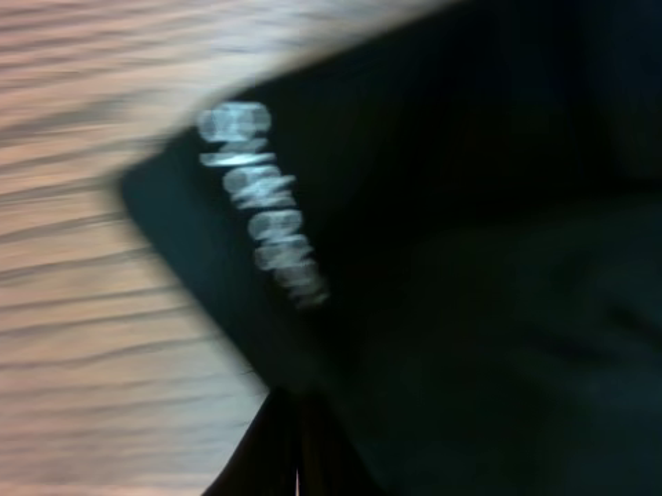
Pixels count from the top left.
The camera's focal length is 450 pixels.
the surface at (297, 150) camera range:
107 mm
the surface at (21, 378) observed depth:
131 mm
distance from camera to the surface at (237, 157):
107 mm
